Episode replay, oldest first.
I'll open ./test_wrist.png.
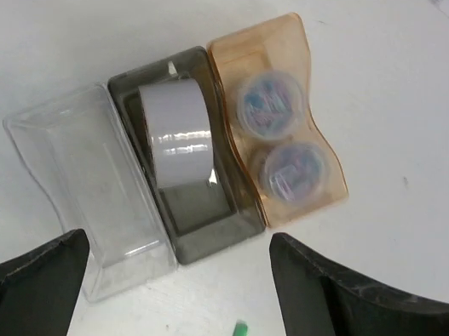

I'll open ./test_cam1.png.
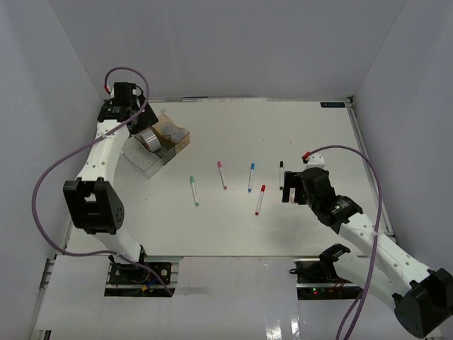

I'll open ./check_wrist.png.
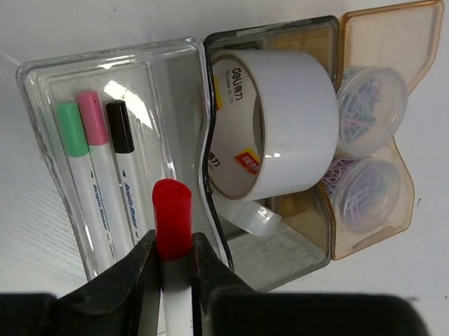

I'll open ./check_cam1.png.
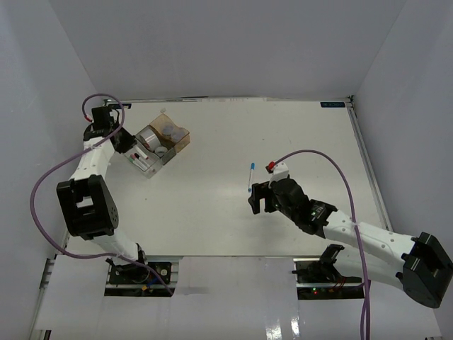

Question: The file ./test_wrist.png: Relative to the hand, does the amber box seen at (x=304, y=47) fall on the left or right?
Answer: Right.

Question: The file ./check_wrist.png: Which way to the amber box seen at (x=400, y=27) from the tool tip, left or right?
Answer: Right.

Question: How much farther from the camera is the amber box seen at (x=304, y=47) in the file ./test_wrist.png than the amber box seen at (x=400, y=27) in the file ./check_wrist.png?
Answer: 77 mm.

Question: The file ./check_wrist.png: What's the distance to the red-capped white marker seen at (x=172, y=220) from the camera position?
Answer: 108 mm.

